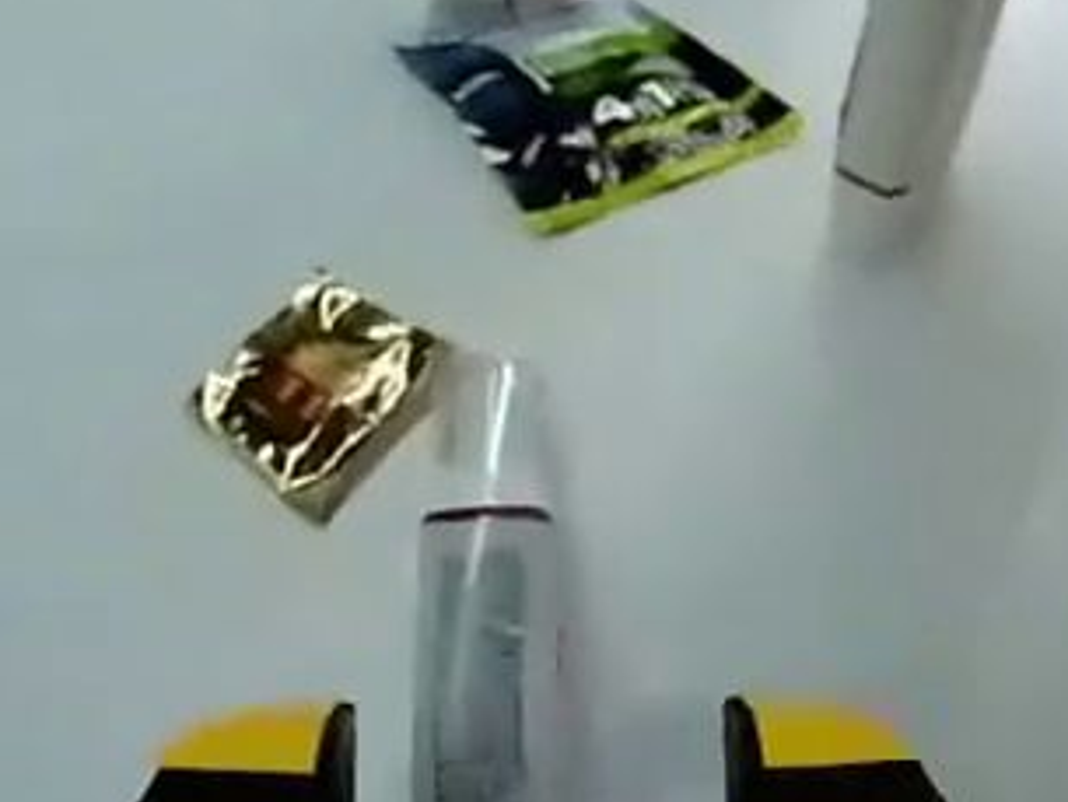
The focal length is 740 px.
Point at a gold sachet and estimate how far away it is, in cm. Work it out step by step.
Location: (320, 390)
Edges: (253, 463), (394, 316)
Size in the image = √((394 − 253)² + (463 − 316)²) = 204 px
Real size ≈ 6.0 cm
Depth = focal length × real size ÷ size in the image = 740 × 6.0 ÷ 204 = 21.8 cm
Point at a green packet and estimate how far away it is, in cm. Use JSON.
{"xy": [607, 106], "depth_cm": 26.8}
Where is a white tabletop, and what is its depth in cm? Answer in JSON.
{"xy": [26, 229], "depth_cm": 27.7}
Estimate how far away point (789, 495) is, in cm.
17.8
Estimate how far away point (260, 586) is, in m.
0.176
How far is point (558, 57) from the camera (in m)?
0.291
